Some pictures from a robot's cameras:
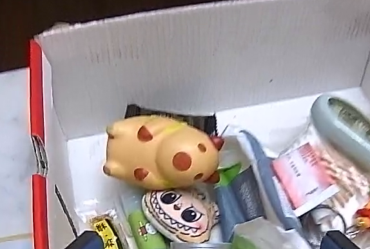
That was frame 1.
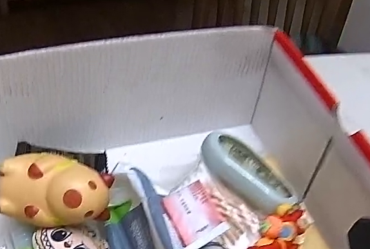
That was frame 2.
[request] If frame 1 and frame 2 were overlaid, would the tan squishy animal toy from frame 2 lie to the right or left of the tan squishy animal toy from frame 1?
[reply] left
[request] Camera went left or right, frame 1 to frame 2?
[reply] right
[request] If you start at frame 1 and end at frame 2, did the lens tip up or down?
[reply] up
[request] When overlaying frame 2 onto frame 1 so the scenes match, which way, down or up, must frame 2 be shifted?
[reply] up
